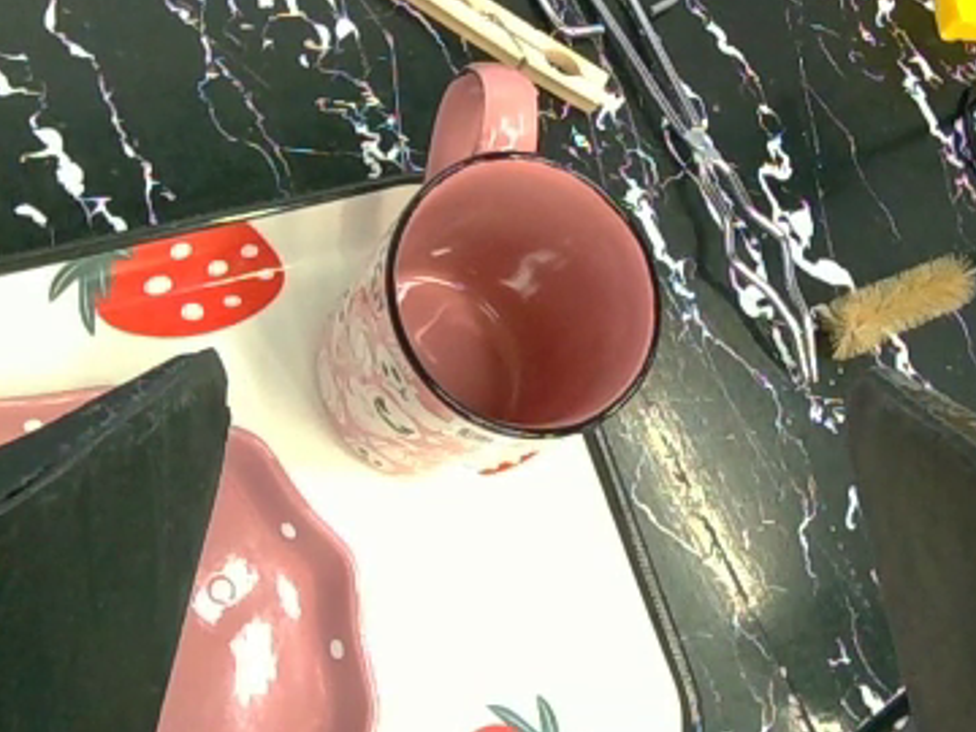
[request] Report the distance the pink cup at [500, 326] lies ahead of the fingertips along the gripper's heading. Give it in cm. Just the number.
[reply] 16.3
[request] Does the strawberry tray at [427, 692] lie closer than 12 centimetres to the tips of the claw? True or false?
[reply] false
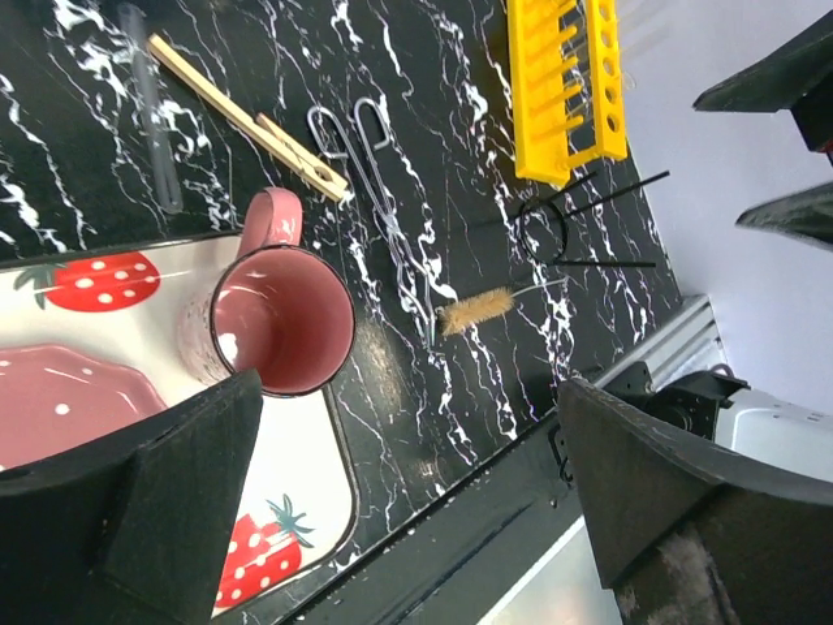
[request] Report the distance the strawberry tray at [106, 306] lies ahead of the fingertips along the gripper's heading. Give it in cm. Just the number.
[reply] 14.2
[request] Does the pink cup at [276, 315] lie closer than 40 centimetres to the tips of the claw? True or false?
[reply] true
